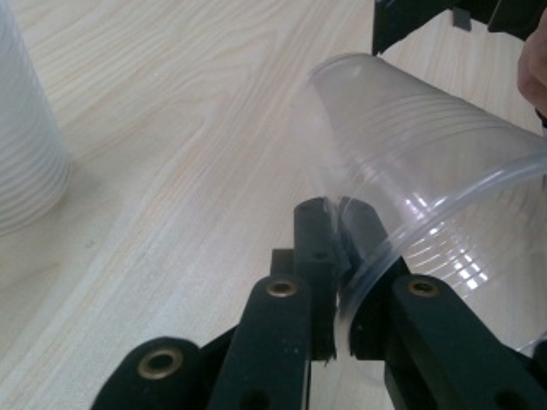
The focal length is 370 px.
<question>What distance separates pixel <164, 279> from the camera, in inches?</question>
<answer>Its depth is about 6.7 inches.</answer>
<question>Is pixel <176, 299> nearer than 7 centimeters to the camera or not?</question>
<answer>Nope.</answer>
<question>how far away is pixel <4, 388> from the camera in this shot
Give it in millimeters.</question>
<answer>About 137 millimeters from the camera.</answer>
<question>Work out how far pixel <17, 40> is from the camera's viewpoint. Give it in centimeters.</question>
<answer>It's 13.9 centimeters away.</answer>
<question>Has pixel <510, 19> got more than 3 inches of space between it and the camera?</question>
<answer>Yep.</answer>
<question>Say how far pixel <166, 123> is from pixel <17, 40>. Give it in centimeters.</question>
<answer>My estimate is 9.2 centimeters.</answer>
